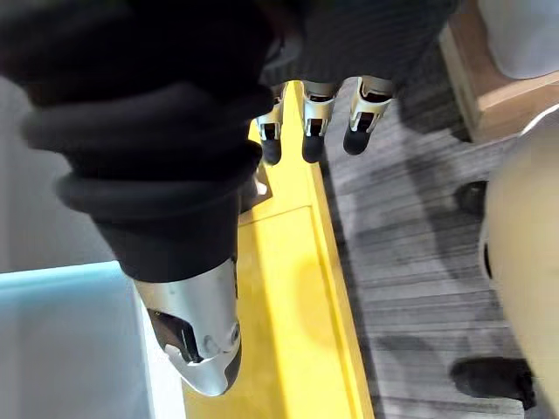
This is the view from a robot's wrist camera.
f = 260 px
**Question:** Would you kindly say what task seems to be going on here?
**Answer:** No clear task can be made out, as the robot hand is simply held with its fingers extended and nothing visibly grasped.

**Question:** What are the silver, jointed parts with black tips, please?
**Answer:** Robot hand fingers

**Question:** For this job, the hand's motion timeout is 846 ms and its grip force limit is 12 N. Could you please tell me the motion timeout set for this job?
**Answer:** 846 ms

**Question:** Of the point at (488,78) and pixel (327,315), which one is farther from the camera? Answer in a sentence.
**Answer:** Pixel (327,315) is further away.

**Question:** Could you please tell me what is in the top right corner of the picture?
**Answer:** It is a light brown, wooden-looking object with a pale, whitish item resting on it.

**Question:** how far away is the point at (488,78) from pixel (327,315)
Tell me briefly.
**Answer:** Somewhere around 0.423 meters.

